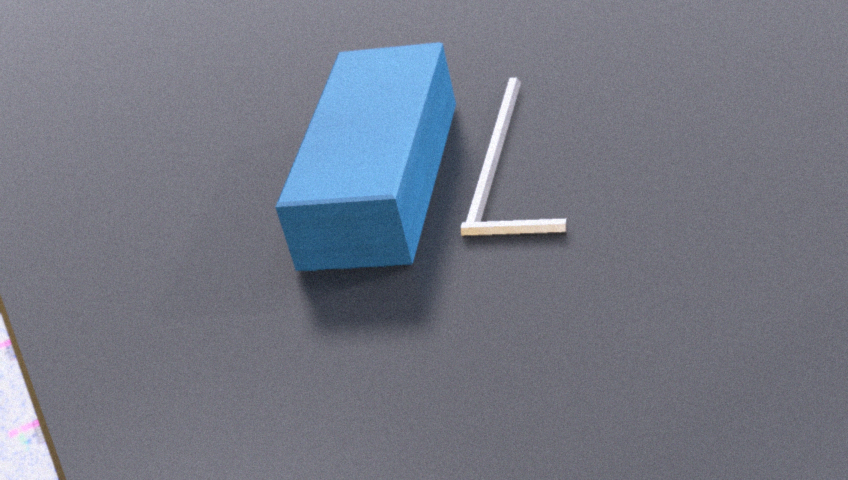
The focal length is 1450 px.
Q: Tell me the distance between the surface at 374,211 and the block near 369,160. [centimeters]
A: 1.9
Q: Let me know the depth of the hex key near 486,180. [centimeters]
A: 41.9
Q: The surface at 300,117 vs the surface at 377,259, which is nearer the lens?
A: surface at 377,259
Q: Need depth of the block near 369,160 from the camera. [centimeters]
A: 40.2
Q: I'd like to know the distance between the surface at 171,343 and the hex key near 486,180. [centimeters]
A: 10.1
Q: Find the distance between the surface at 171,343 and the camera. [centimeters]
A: 39.4
